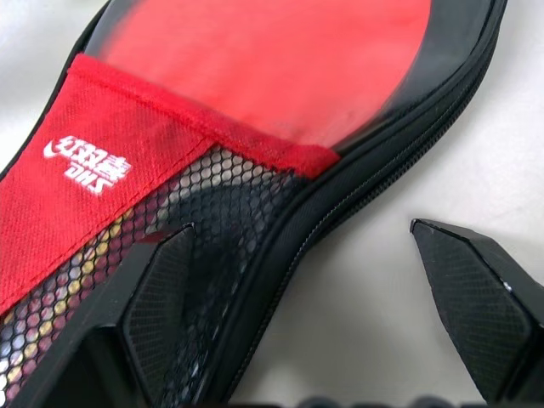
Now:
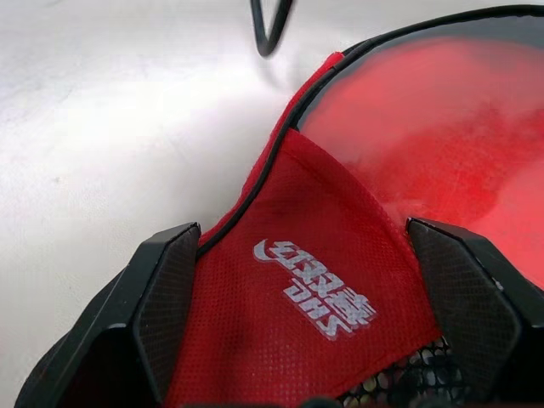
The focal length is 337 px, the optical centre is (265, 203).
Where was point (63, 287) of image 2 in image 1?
out of view
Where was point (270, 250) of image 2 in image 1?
moved
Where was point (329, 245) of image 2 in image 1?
moved
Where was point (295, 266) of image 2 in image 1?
moved
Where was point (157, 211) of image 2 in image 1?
out of view
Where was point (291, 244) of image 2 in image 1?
moved
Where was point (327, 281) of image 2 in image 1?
moved
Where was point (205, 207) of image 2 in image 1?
out of view
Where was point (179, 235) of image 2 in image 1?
on the gripper
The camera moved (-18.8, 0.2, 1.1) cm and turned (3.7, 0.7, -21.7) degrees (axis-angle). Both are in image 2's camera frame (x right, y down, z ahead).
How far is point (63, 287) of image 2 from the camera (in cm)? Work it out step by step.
Match in image 1: out of view, so can't triangulate
Estimated depth ~ 10.7 cm
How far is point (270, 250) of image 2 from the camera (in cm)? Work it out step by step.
Match in image 1: it moved, so can't triangulate
Estimated depth ~ 10.1 cm
